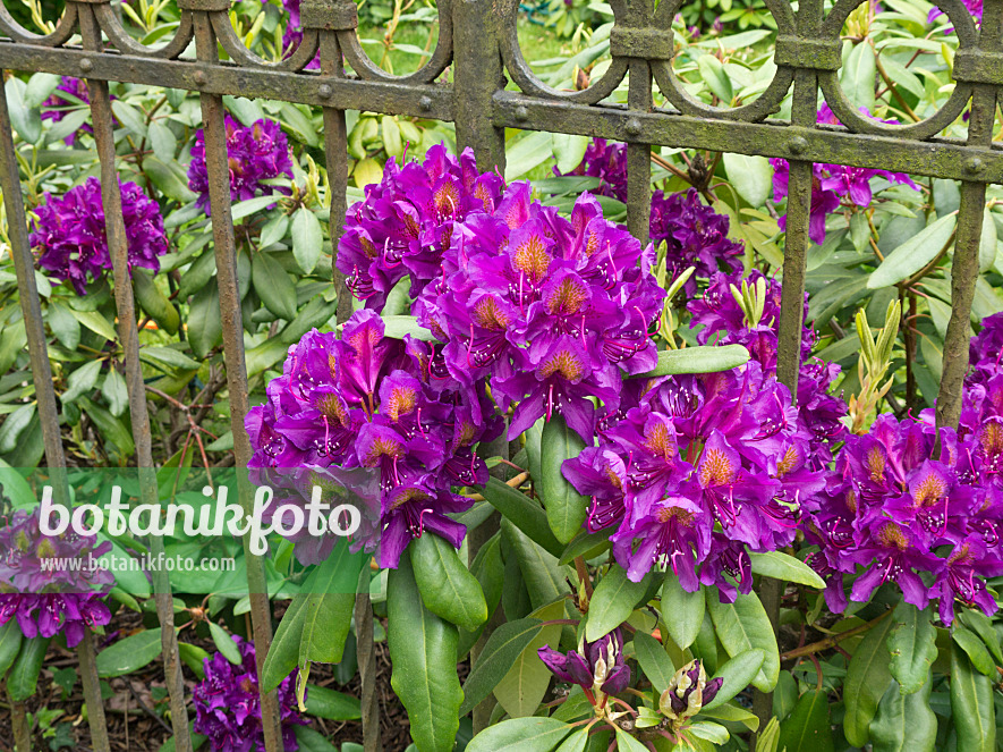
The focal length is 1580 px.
The camera is separated from the rhododendron flower cluster at (376,430) by 42 in.
The camera is separated from the elongated leaf at (555,481) by 43 in.
The camera is separated from the circular ring ornament at (852,110) by 43 in.
The camera is separated from the surface at (732,583) by 44 in.
The camera is separated from the surface at (398,303) by 49 in.
The camera is separated from the surface at (682,416) by 43 in.
